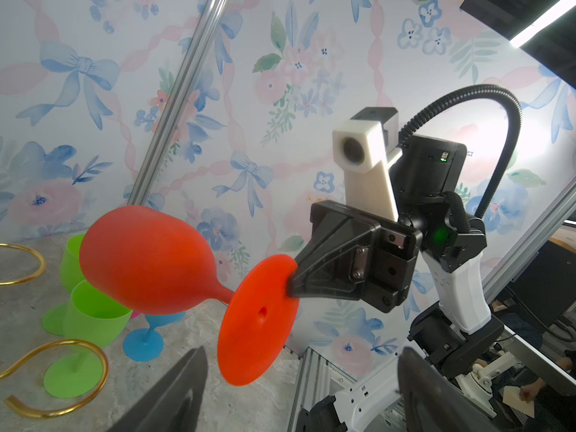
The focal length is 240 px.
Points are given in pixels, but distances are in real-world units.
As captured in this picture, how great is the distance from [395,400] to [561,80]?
75.7cm

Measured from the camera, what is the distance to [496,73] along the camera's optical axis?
21.81 inches

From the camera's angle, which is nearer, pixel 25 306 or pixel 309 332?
pixel 25 306

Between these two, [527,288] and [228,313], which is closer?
[228,313]

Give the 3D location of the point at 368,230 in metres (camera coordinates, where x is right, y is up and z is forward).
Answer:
(0.064, -0.011, 0.187)

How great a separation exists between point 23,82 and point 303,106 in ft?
1.832

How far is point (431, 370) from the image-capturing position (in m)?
0.074

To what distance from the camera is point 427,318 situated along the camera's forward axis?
44.0 cm

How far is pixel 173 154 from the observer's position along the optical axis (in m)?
0.806

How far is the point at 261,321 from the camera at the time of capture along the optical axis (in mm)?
149

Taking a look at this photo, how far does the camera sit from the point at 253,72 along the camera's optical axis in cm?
70.6

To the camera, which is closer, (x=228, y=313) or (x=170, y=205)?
(x=228, y=313)

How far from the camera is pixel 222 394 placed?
0.525 metres

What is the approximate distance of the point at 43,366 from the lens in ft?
1.362

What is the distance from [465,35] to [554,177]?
396 millimetres

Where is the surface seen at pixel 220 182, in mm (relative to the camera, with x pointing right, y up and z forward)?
(-209, 97, 781)

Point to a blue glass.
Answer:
(145, 346)

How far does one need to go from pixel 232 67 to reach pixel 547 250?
1.059m
